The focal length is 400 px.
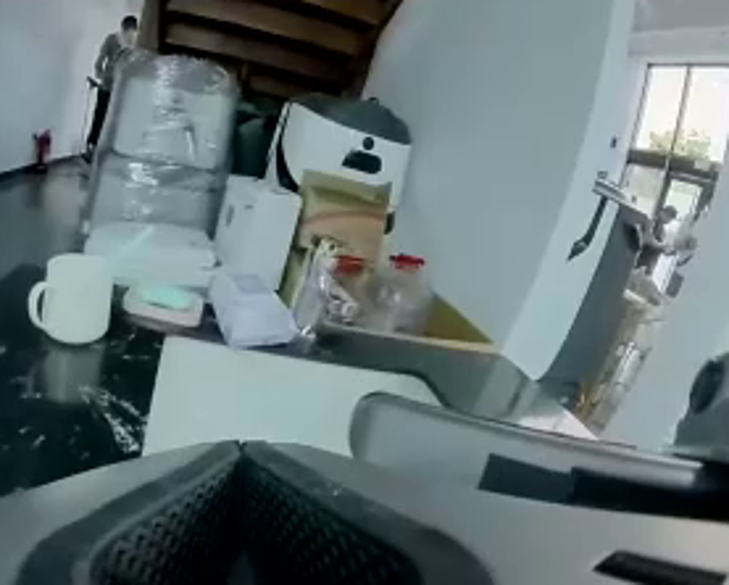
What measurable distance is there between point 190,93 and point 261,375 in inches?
50.30

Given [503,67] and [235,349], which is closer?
[235,349]

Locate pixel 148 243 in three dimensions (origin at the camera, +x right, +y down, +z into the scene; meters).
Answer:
(-0.670, -0.148, 1.111)

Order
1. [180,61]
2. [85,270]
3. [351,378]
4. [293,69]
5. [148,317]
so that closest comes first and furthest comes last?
[85,270], [148,317], [351,378], [180,61], [293,69]

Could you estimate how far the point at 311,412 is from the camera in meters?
0.506

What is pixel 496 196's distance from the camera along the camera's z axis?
133.6cm

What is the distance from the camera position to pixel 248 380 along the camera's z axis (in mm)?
512

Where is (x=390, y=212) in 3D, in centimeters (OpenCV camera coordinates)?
(12.1, -34.6, 175.0)

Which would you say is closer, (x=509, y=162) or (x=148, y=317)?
(x=148, y=317)

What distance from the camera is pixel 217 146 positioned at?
1.456m

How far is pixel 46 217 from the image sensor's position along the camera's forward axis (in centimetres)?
205.1

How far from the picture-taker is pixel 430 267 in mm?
1592

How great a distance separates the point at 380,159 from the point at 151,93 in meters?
0.953

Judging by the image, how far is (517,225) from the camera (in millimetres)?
1254

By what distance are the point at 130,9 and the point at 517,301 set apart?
195.79 inches

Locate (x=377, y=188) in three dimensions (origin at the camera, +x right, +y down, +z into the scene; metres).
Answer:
(0.059, -0.393, 1.512)

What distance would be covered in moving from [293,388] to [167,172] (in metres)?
1.223

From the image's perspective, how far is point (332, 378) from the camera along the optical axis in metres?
0.610

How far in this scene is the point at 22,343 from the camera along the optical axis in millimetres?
353

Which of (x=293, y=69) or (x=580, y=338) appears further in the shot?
(x=293, y=69)

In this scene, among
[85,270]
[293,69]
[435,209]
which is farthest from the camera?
[293,69]

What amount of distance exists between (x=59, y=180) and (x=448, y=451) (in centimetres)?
414.3

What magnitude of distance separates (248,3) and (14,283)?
2202 millimetres
